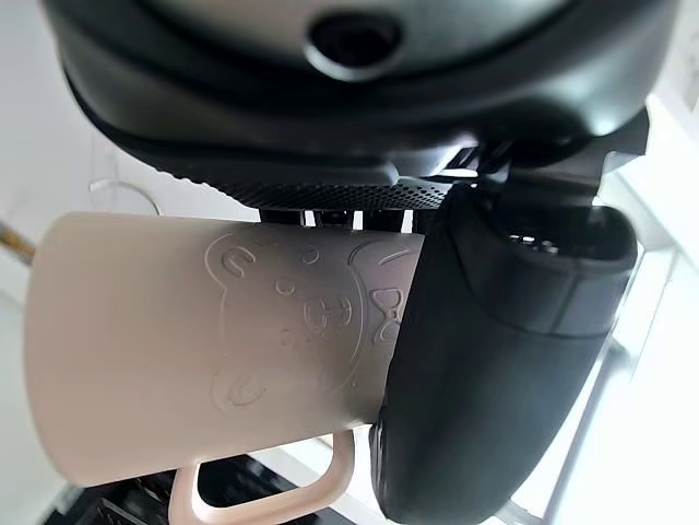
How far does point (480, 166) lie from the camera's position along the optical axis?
0.064 metres

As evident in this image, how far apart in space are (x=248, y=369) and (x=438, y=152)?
0.239ft

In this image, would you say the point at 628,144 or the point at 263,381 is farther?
the point at 263,381

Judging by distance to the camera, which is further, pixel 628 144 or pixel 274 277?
pixel 274 277

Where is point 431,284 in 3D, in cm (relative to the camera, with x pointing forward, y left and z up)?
(7.8, -1.6, -0.2)

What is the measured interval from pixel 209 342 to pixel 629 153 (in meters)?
0.103

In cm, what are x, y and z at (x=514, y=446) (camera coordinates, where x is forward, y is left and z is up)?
(8.4, -3.8, -4.3)

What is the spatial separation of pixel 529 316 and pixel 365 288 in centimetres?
4.9

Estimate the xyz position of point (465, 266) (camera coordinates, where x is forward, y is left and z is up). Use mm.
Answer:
(69, -21, 2)

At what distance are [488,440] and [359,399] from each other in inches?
1.56

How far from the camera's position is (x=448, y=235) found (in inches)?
2.83

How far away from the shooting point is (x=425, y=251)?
0.081 meters

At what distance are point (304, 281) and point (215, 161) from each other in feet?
0.139

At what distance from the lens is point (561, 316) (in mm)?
66

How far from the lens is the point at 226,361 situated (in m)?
0.089

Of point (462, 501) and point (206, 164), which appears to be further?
point (462, 501)

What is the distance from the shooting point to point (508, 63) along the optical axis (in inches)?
1.88

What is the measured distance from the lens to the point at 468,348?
7.4cm

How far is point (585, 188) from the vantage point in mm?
61

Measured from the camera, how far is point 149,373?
0.275 feet

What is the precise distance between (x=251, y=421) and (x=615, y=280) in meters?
0.094
